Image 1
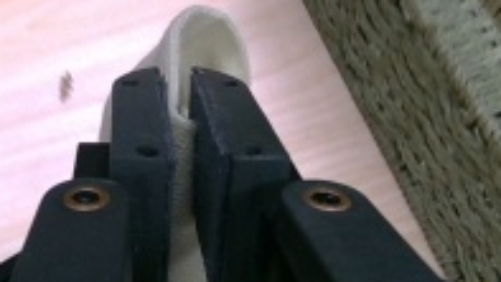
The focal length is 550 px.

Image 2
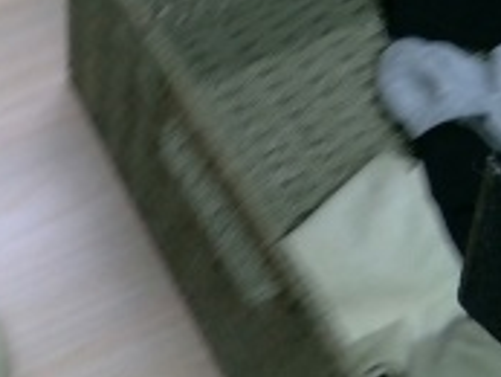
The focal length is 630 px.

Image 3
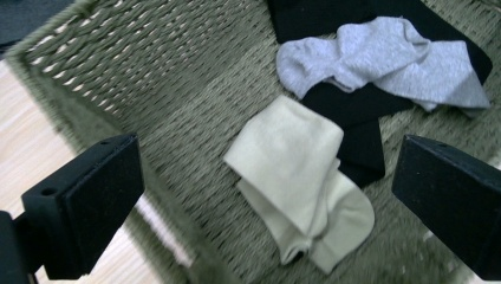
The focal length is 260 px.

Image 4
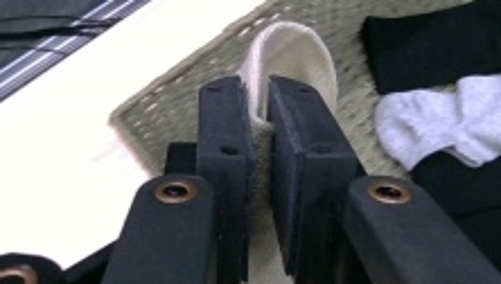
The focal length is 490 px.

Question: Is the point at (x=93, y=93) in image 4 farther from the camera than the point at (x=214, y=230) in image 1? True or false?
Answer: True

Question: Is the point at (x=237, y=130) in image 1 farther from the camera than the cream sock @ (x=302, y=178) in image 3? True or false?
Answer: False

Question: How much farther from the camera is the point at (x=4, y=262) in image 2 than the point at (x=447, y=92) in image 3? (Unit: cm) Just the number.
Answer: 6.7

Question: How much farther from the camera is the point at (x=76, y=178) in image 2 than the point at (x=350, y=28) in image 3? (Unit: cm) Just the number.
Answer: 5.8

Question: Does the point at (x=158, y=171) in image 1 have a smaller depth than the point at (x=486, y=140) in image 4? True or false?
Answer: True

